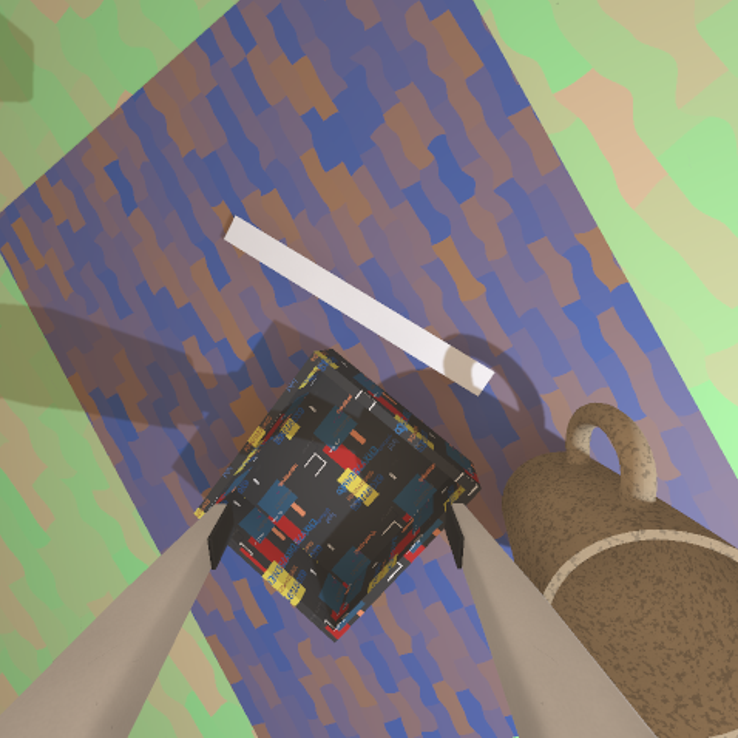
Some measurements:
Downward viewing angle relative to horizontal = 79°
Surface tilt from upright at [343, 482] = 90°
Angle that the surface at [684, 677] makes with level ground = 88°
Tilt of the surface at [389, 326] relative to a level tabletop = 0°
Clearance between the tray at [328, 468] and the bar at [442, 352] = 0.02 m
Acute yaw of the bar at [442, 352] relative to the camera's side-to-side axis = 31°
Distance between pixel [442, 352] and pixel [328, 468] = 0.10 m
